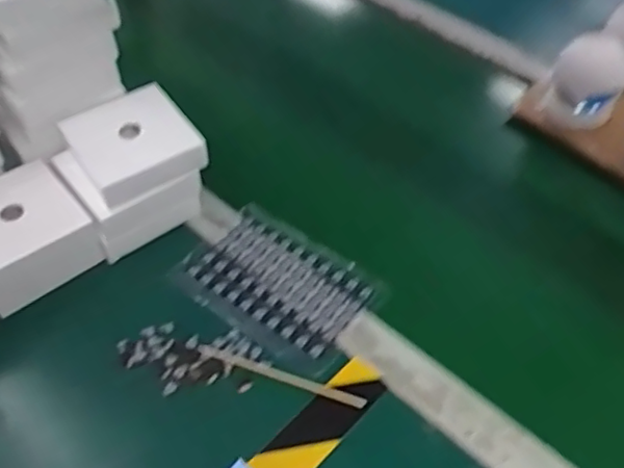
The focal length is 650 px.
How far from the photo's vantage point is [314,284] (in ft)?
1.96

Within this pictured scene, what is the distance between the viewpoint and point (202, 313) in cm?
57.1

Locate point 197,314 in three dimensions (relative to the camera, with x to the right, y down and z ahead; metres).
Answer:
(-0.101, 0.071, 0.571)

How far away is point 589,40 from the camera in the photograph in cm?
71.6

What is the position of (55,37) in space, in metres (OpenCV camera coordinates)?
(-0.230, -0.176, 0.585)

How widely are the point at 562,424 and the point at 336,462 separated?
0.51m

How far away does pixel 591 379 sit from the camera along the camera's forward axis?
862mm

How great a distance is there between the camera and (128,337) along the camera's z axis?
559mm

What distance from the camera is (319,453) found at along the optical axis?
49.5 cm

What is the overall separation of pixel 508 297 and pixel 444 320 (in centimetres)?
8.9

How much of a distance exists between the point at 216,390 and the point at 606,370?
566 mm

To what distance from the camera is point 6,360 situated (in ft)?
1.80

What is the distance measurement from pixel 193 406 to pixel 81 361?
0.10 metres

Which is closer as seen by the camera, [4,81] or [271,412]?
[271,412]

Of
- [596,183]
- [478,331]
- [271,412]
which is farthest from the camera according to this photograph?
[478,331]

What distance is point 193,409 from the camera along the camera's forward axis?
0.52 metres

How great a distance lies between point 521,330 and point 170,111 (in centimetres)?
54.5

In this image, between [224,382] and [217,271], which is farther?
[217,271]

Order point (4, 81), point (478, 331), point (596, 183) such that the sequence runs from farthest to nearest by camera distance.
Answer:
point (478, 331) > point (596, 183) > point (4, 81)

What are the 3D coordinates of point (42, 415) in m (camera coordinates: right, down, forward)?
(-0.220, 0.148, 0.533)

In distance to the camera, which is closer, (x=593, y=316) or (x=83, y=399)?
(x=83, y=399)

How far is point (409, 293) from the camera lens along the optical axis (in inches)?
34.67

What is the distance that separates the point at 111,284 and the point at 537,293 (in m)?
0.55
